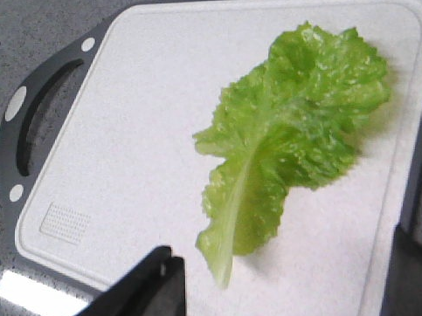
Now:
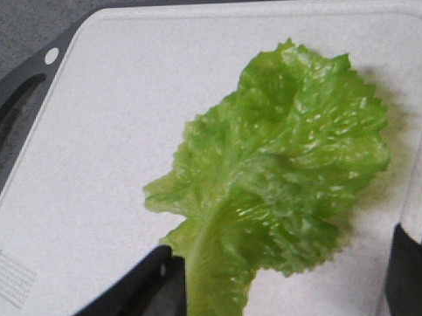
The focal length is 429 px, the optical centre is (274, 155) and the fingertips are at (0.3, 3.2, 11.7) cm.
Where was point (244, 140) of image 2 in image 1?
[275, 94]
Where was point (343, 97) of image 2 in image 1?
[354, 56]
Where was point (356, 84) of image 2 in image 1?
[362, 47]
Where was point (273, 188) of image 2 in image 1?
[307, 119]
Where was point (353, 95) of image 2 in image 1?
[361, 55]
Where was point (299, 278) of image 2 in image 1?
[323, 190]
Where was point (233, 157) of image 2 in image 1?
[267, 107]
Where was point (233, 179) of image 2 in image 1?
[271, 120]
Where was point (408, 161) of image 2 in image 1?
[400, 103]
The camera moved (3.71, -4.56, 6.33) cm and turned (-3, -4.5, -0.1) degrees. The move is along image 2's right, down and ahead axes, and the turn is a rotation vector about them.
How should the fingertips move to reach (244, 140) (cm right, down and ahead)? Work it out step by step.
Same point in image 1: (275, 94)
Lens distortion: small
Without the rotation = (275, 94) rotated by (3, 4.5, 0.1) degrees = (309, 71)
Shift in y = 71 - 140 = -69 px
Pixels from centre = 71 - 155 = -84 px
Depth = (focal length * move down - pixels from centre * move ahead) / shift = (429 * (-4.56) - (-84) * 6.33) / (-69) = (-1956.24 - (-531.72)) / (-69) = -1424.52 / (-69) = 20.6 cm
Right of the camera = (x - centre x) * depth / focal length = (244 - 274) * 20.6 / 429 = -1.4 cm
Down from the camera = (y - centre y) * depth / focal length = (140 - 155) * 20.6 / 429 = -0.7 cm
From the fingertips = (right, down, depth) - fingertips = (-1.4, -0.7, 20.6) - (0.3, 3.2, 11.7) = (-1.7, -3.9, 8.9) cm
Would the fingertips close on that exact spot? no
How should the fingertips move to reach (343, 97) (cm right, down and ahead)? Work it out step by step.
Same point in image 1: (354, 56)
Lens distortion: small
Without the rotation = (354, 56) rotated by (3, 4.5, 0.1) degrees = (391, 30)
Shift in y = 30 - 97 = -67 px
Pixels from centre = 30 - 155 = -125 px
Depth = (focal length * move down - pixels from centre * move ahead) / shift = (429 * (-4.56) - (-125) * 6.33) / (-67) = (-1956.24 - (-791.25)) / (-67) = -1164.99 / (-67) = 17.4 cm
Right of the camera = (x - centre x) * depth / focal length = (343 - 274) * 17.4 / 429 = 2.8 cm
Down from the camera = (y - centre y) * depth / focal length = (97 - 155) * 17.4 / 429 = -2.4 cm
From the fingertips = (right, down, depth) - fingertips = (2.8, -2.4, 17.4) - (0.3, 3.2, 11.7) = (2.5, -5.6, 5.7) cm
Would the fingertips close on that exact spot? no
